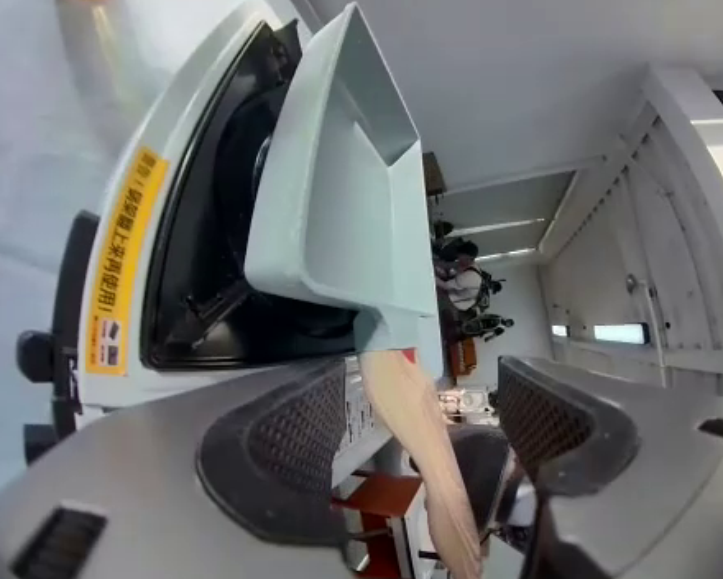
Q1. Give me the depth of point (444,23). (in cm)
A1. 73 centimetres

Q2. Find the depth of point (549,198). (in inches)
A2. 101 inches

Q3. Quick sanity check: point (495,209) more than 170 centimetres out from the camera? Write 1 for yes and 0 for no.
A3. 1

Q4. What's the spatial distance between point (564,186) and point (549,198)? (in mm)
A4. 301 millimetres

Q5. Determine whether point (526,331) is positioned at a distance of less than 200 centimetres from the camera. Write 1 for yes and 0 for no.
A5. 0

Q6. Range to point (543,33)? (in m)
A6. 0.62 metres

